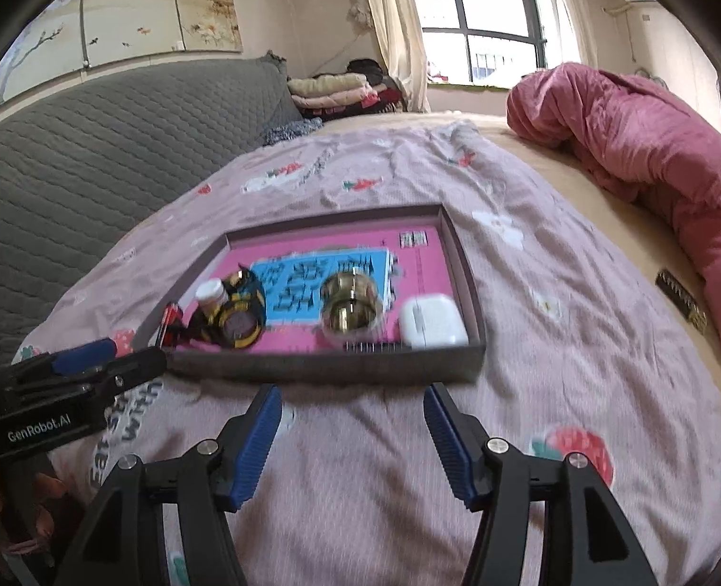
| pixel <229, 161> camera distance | 1.047 m. |
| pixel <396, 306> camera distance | 0.240 m. |
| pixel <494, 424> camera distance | 0.144 m. |
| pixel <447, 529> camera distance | 0.108 m. |
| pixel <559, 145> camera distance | 0.678 m. |
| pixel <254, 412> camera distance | 0.091 m. |
